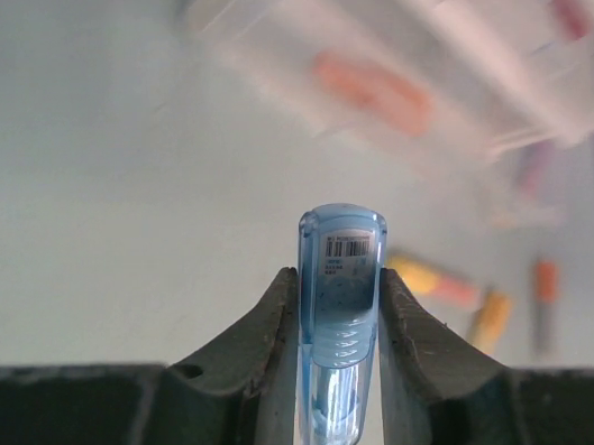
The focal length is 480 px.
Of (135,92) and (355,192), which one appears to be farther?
(355,192)

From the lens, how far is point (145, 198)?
272 millimetres

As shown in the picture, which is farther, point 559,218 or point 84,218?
point 559,218

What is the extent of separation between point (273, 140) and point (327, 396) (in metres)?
0.21

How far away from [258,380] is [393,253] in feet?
1.04

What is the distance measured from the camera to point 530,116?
11.28 inches

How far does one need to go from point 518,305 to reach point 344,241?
40.6 cm

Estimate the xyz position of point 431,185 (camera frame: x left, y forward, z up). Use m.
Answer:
(-0.119, 0.415, 0.033)

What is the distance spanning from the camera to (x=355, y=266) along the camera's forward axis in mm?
138

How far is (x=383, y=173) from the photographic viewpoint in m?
0.38

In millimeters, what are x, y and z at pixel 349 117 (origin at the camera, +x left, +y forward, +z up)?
(-41, 366, 80)

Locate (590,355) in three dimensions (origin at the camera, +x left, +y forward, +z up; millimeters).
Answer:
(-361, 555, -165)

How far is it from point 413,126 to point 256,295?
0.15m

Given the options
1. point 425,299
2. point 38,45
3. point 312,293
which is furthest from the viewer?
point 425,299

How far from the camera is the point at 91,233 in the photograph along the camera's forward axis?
10.04 inches

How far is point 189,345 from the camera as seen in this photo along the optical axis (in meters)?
0.28

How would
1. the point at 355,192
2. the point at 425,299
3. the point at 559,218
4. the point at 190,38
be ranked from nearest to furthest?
1. the point at 190,38
2. the point at 355,192
3. the point at 425,299
4. the point at 559,218

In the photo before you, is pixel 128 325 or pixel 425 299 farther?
pixel 425 299

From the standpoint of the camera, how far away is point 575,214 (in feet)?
1.88

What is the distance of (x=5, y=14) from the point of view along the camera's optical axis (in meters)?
0.24

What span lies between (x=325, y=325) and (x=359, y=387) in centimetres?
2.7

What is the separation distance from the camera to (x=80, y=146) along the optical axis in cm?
25.7
